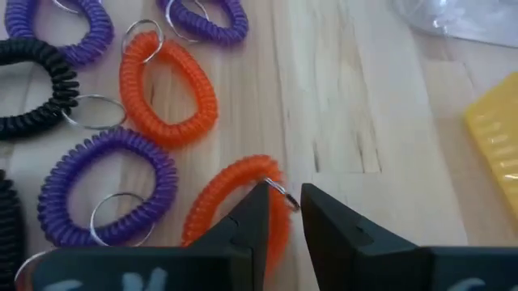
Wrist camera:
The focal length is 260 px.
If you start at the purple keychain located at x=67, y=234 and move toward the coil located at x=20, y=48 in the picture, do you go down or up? Up
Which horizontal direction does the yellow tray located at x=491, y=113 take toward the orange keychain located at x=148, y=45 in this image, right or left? Left
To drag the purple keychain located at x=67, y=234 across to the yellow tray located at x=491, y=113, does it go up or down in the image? Up
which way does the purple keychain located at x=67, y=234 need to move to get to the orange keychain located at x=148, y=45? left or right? Right
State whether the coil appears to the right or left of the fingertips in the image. Left
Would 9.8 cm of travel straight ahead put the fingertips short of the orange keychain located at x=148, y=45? No
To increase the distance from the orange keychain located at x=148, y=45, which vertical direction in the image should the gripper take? Down
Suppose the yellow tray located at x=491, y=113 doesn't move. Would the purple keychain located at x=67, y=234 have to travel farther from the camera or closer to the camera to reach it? Farther
